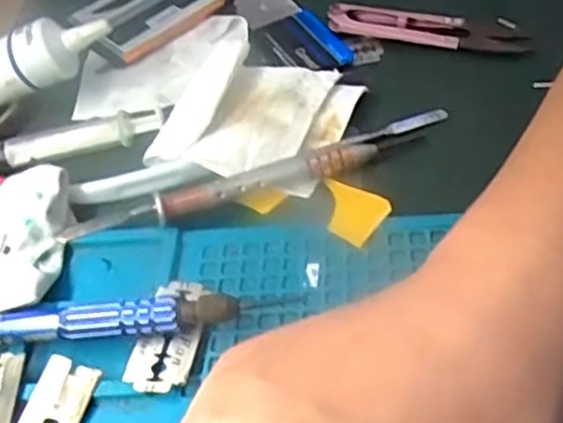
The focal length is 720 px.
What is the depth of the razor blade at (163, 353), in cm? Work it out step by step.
Edges: (186, 282), (150, 394)
True size ≈ 4.1 cm
Size in the image = √((186 - 150)² + (394 - 282)²) = 118 px
Depth = focal length × true size / size in the image = 720 × 4.1 / 118 = 25.0 cm
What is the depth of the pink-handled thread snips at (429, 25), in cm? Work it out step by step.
Edges: (326, 17), (532, 43)
True size ≈ 10.4 cm
Size in the image = √((532 - 326)² + (43 - 17)²) = 208 px
Depth = focal length × true size / size in the image = 720 × 10.4 / 208 = 36.0 cm
